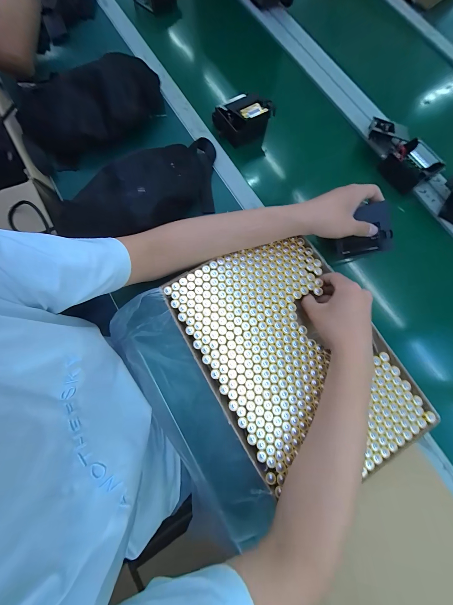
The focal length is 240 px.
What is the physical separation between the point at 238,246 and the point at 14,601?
1.267 feet

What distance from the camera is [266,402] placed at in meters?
0.34

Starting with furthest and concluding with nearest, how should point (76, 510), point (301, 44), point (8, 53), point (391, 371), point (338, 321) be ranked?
point (301, 44), point (8, 53), point (391, 371), point (338, 321), point (76, 510)

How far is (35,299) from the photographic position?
0.824 ft

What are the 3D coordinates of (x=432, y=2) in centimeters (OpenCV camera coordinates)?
(59.1, -86.1, 68.2)

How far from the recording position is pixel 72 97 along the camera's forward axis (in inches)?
17.66

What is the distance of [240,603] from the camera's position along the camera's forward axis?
0.638ft

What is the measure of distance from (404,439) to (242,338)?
264mm

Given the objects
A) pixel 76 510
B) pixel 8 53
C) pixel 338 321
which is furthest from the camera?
pixel 8 53

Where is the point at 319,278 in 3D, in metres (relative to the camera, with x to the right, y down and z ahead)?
(0.152, -0.040, 0.389)

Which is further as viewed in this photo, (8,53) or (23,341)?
(8,53)

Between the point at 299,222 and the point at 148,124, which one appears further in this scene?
the point at 148,124

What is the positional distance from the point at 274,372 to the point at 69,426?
0.850ft

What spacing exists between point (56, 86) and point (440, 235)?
85.3cm

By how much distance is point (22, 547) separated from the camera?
16.4 cm

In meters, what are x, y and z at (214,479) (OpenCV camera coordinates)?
(-0.017, 0.252, 0.339)

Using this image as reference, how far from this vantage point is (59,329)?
26.8 cm

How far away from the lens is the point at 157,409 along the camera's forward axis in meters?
0.39

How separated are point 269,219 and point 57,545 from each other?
400mm

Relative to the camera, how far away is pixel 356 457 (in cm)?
26.5

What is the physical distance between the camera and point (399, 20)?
69.6 centimetres

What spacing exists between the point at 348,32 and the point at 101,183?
40.73 inches

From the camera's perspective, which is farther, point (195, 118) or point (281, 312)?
point (195, 118)
